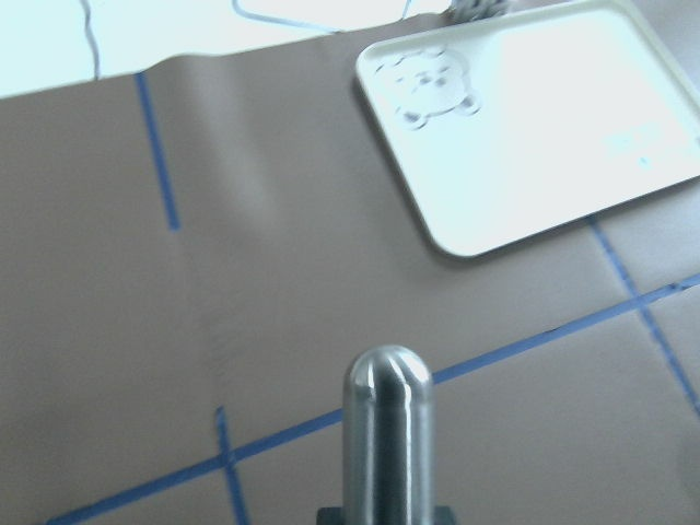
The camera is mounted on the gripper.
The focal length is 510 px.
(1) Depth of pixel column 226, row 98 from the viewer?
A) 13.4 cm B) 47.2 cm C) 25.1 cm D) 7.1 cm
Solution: B
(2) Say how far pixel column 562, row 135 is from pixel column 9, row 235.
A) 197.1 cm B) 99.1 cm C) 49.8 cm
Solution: C
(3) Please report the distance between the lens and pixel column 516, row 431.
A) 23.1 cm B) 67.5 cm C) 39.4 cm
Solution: C
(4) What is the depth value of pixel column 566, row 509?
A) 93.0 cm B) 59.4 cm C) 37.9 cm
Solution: C
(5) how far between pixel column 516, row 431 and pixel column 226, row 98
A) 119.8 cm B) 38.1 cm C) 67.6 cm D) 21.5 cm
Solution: B
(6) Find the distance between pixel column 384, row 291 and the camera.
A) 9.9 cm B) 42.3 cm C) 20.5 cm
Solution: B
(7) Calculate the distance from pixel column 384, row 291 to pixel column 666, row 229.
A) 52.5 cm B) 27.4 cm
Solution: B
